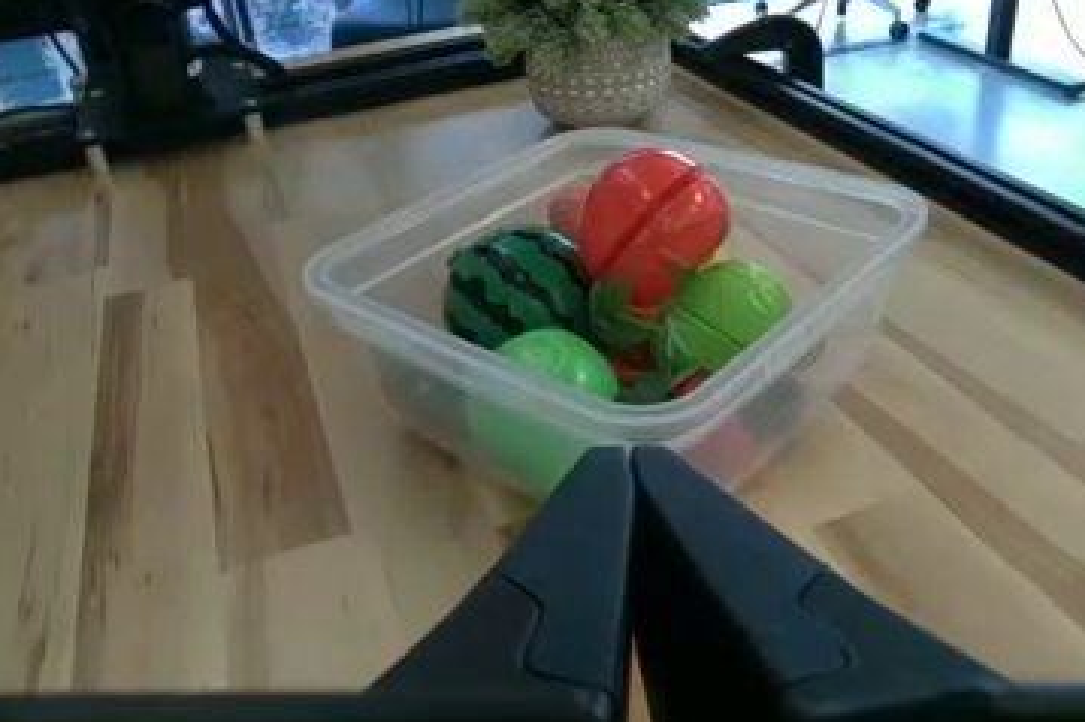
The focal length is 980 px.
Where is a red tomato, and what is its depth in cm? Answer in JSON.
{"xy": [657, 200], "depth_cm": 33.8}
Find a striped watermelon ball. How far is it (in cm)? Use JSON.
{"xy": [515, 285], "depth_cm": 35.1}
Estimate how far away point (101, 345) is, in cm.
45.8
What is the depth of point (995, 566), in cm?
29.2
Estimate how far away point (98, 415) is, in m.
0.41
